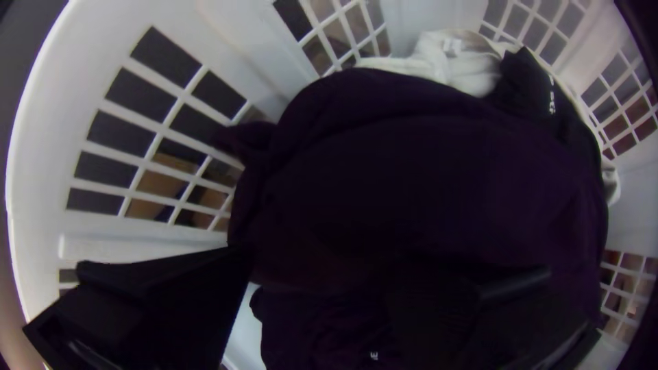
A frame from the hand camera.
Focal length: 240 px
Operator: How far is the spot at pixel (x=125, y=81) from me, looking through this camera? In mm, please. A rough figure will do. Format: JSON
Robot: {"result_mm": 72}
Operator: How far is the spot at pixel (x=217, y=77) from me, looking through this camera? In mm, please. A rough figure will do. Format: JSON
Robot: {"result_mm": 109}
Operator: How far is the spot at pixel (x=235, y=116) from me, looking through this camera? In mm, please. A rough figure will do. Format: JSON
Robot: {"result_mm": 137}
Operator: How far is the spot at pixel (x=188, y=187) from me, looking through this camera? In mm, please. A rough figure will do. Format: JSON
Robot: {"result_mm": 142}
